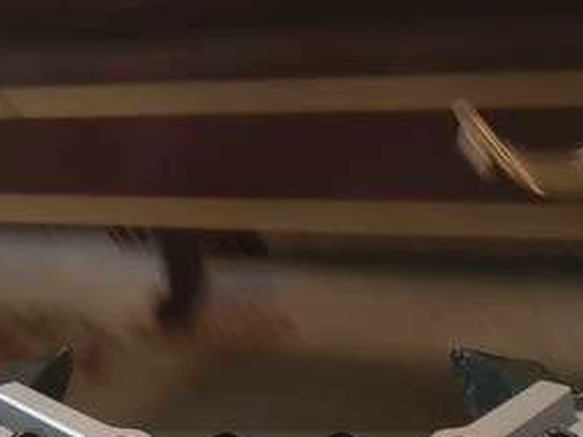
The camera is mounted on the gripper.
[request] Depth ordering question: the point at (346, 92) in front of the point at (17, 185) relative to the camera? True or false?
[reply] true
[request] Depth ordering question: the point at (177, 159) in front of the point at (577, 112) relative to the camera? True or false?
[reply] false
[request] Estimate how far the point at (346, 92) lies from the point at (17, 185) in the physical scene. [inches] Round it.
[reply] 12 in
